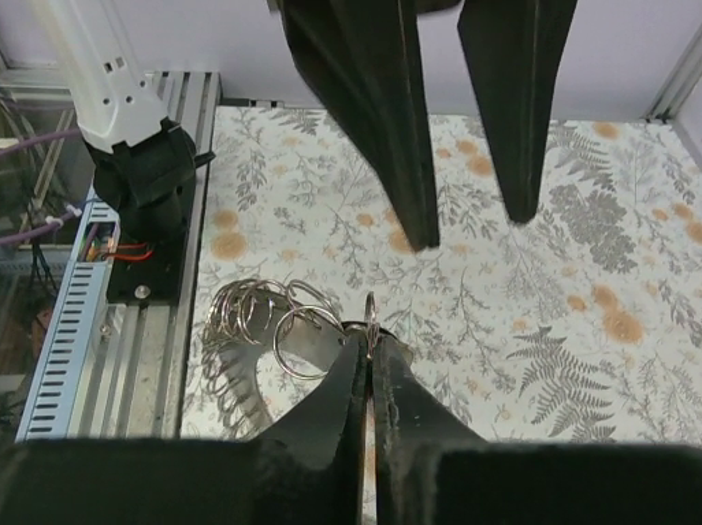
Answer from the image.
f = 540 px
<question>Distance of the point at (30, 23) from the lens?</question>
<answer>Depth: 720mm.</answer>
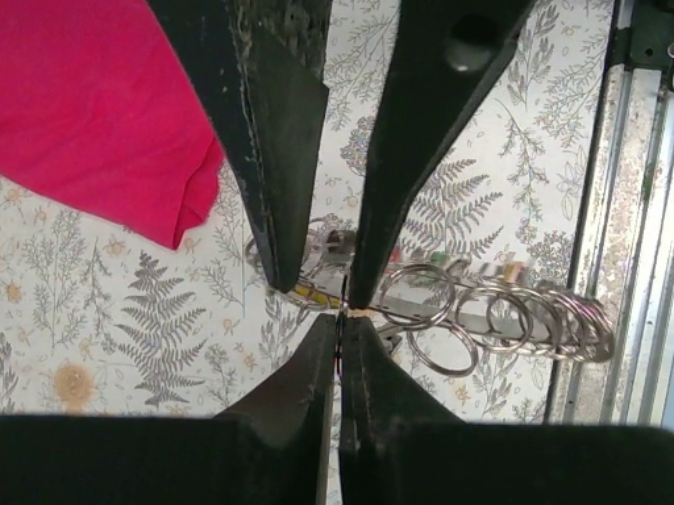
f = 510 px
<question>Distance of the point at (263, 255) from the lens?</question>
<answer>Depth: 123mm.</answer>
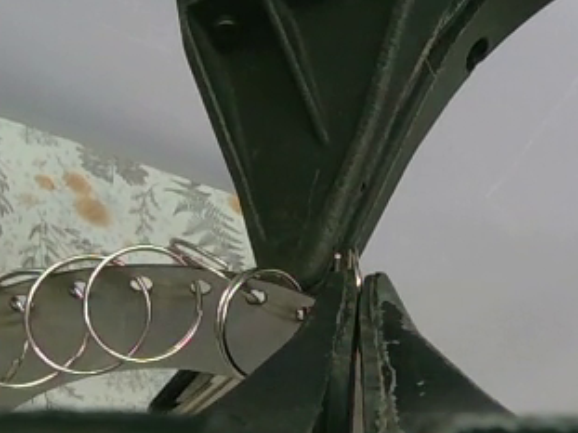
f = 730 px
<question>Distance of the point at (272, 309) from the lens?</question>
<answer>Depth: 150mm.</answer>
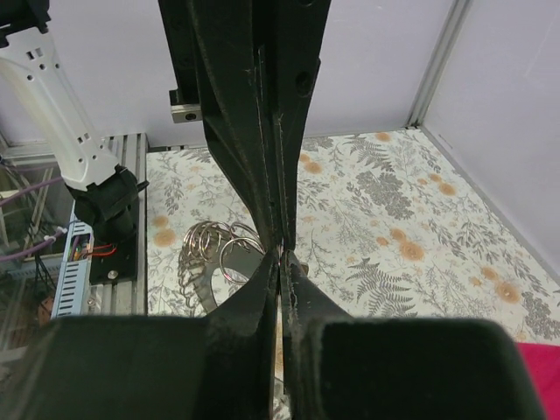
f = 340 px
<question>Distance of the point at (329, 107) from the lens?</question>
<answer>Depth: 887mm.</answer>
